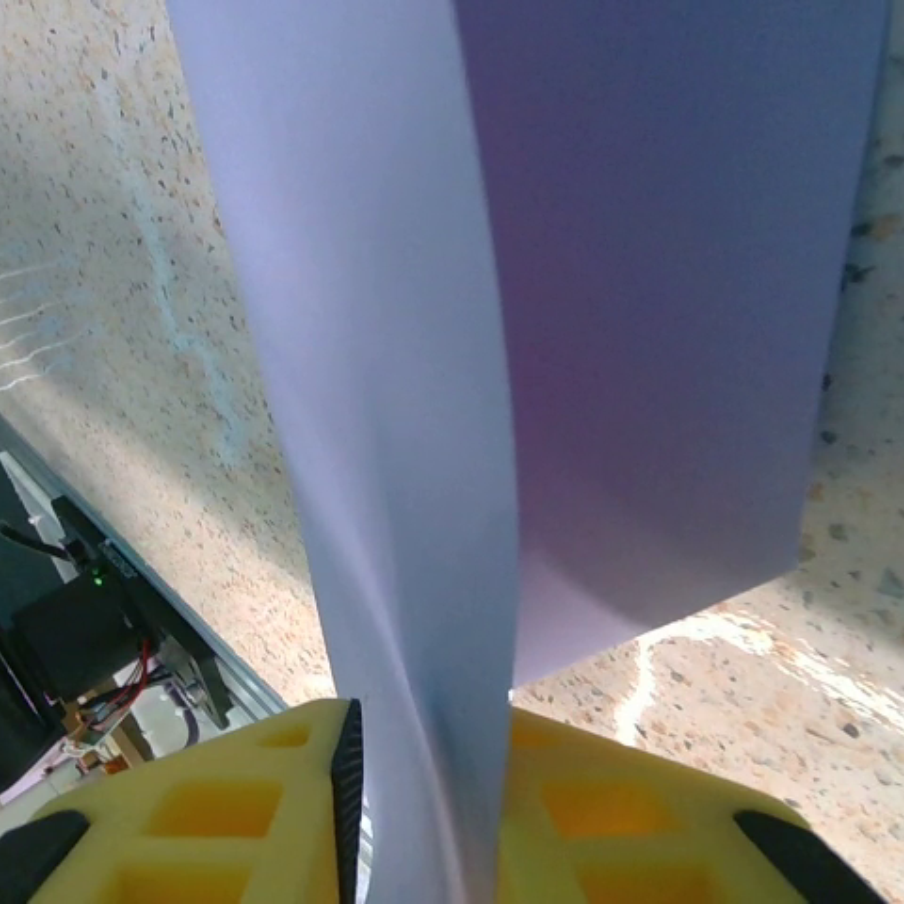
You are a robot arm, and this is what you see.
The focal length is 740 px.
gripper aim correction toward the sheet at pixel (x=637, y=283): 2 centimetres to the right and 6 centimetres up
